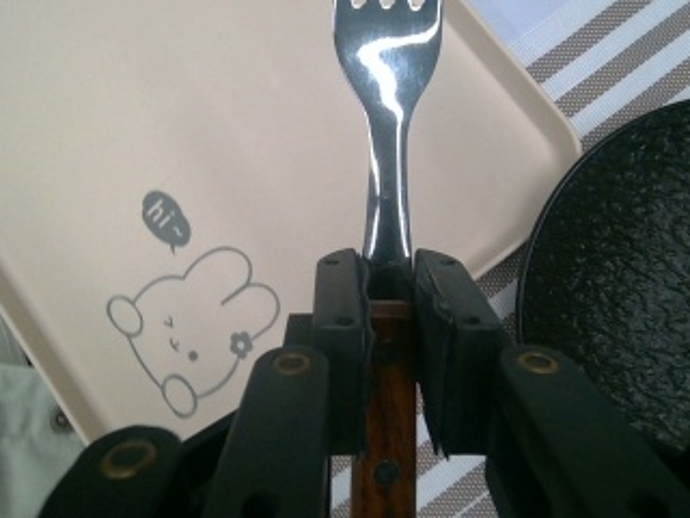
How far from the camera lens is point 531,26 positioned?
0.241 meters

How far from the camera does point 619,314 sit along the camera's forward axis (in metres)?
0.213

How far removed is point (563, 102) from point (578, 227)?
70 mm

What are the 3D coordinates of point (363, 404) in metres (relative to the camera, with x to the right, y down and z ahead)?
(0.003, 0.023, 0.075)

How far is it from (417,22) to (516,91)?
15.6 cm

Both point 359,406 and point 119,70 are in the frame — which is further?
point 119,70

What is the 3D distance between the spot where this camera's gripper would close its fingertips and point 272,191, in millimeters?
135

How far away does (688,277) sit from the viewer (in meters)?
0.215

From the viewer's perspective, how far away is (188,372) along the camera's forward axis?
0.737 ft

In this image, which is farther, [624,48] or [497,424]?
[624,48]

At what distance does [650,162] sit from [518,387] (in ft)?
0.654

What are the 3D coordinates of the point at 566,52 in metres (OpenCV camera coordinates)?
(0.113, -0.105, 0.239)

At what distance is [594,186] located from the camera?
0.690 ft

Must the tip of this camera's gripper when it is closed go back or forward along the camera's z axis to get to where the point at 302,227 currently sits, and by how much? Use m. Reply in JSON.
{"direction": "forward", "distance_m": 0.118}

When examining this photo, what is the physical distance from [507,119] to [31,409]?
0.310 m

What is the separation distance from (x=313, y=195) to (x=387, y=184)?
0.456 ft

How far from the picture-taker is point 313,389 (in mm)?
64

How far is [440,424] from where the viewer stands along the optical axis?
0.252 ft

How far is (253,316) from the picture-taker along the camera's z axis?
22.7 centimetres

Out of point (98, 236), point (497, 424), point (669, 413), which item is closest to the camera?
point (497, 424)

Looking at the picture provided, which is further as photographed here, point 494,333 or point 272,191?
point 272,191

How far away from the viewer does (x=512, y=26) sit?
0.792 ft

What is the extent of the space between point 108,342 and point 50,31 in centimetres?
16.9

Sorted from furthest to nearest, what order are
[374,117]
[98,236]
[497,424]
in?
[98,236]
[374,117]
[497,424]

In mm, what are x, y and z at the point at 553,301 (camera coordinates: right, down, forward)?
(92, 19, 207)

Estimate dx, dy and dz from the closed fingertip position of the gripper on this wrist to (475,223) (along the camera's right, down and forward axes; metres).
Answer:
(0.055, -0.024, 0.116)

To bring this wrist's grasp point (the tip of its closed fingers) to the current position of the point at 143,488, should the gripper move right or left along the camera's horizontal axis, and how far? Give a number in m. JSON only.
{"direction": "left", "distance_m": 0.030}
